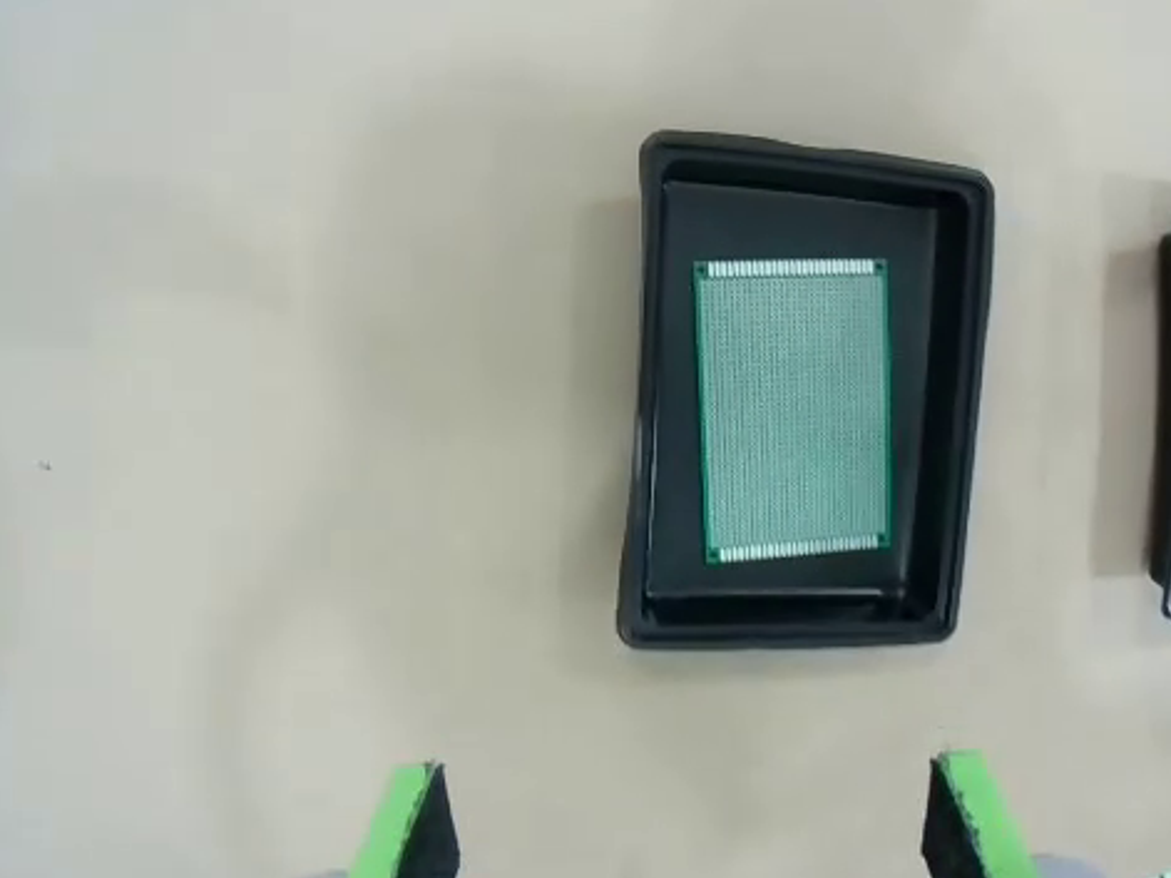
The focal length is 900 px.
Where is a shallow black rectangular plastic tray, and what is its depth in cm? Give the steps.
Location: (724, 197)
Edge pixels: (792, 646), (819, 149)
Span in pixels = sqrt((819 - 792)^2 + (646 - 149)^2) = 498 px
Physical span: about 19.0 cm
Distance = focal length * physical span / span in pixels = 900 * 19.0 / 498 = 34.3 cm
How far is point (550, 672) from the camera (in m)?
0.364
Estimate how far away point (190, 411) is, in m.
0.317
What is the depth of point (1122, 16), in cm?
34.6
